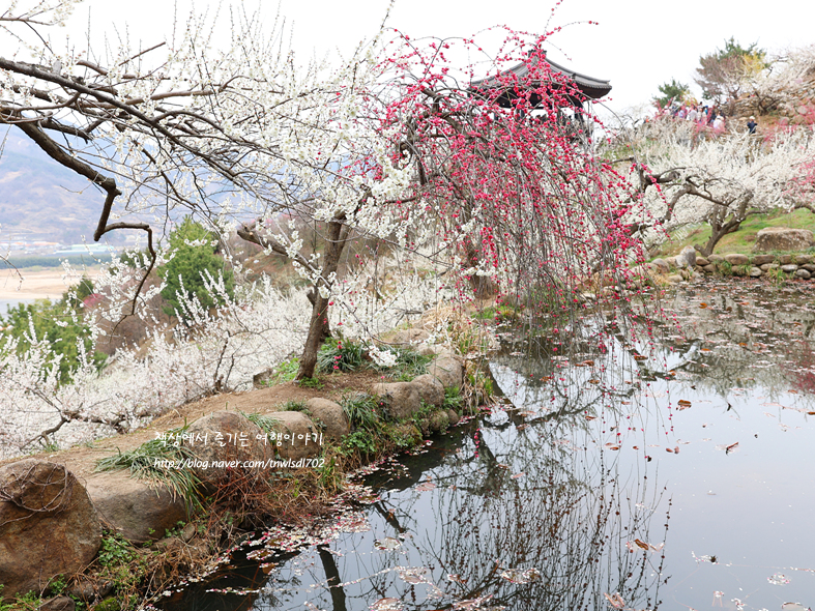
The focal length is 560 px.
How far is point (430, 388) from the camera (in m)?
4.930
